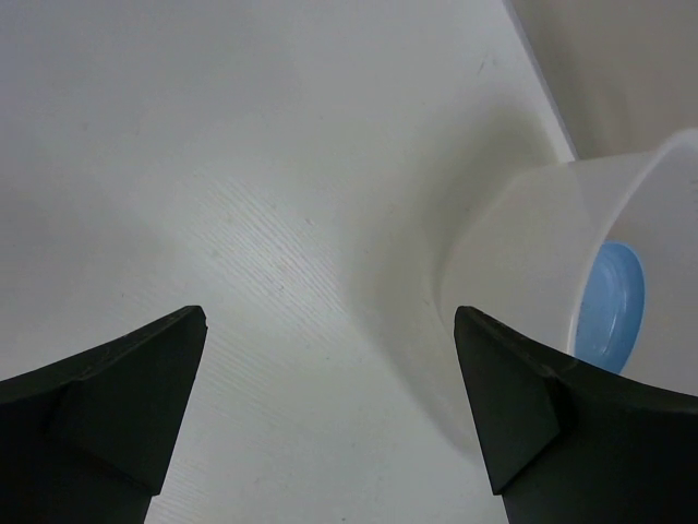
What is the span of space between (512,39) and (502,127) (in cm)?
8.5

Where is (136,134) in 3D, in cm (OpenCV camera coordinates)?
(-12.8, -7.9, 25.2)

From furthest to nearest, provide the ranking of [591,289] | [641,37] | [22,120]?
[591,289] > [641,37] > [22,120]

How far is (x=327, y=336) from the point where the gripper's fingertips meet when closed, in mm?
205

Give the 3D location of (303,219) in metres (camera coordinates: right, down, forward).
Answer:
(-0.036, -0.036, 0.322)

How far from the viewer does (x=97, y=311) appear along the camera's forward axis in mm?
254

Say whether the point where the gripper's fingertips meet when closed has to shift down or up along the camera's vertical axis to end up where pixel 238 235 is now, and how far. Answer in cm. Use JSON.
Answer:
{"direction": "up", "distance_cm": 3.9}

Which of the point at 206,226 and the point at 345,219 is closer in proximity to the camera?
the point at 206,226

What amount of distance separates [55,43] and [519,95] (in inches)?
15.74

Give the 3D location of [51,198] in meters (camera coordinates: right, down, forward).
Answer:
(-0.166, -0.039, 0.234)

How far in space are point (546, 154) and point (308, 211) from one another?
31.0 centimetres

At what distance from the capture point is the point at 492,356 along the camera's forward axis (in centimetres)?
11.3

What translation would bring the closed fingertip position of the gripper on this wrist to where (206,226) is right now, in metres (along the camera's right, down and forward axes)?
(-0.091, -0.044, 0.133)

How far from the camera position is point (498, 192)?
0.441 m

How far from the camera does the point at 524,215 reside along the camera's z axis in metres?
0.377

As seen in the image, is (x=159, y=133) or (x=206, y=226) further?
(x=206, y=226)

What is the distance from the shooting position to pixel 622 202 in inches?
12.04

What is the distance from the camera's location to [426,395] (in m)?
0.428

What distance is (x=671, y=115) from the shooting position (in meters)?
0.440

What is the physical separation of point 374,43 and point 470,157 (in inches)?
5.62

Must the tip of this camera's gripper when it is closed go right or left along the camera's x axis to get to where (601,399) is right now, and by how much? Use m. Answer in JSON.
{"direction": "right", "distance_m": 0.047}

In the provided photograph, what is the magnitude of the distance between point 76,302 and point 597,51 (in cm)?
51.1

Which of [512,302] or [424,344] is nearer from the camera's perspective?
[512,302]

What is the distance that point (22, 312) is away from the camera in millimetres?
233

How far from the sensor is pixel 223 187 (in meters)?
0.285

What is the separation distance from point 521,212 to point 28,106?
36.4 cm

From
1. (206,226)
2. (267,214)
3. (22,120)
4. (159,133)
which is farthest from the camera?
(267,214)
